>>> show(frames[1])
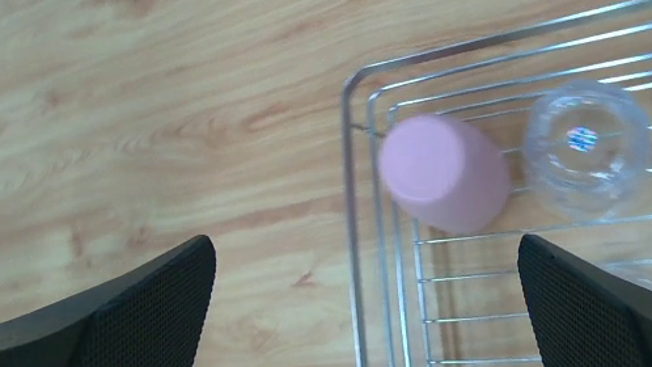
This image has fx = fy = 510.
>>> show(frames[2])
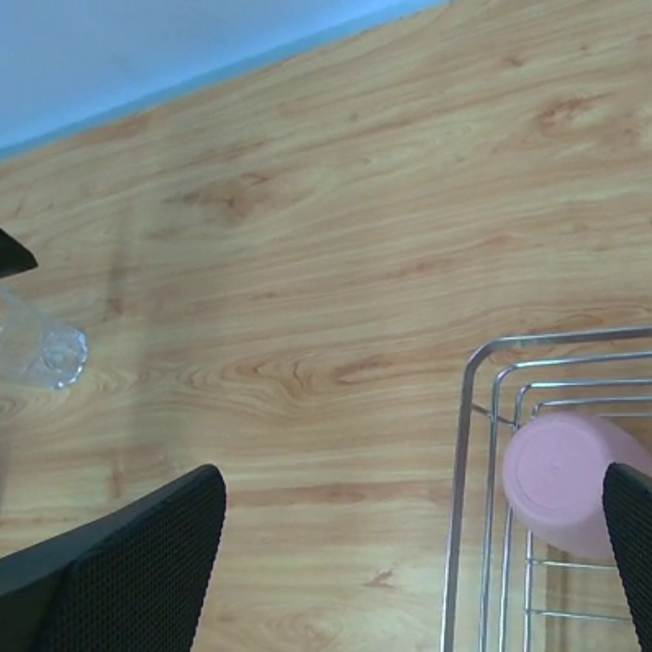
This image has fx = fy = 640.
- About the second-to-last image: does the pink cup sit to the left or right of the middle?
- Right.
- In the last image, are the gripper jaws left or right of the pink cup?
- Left.
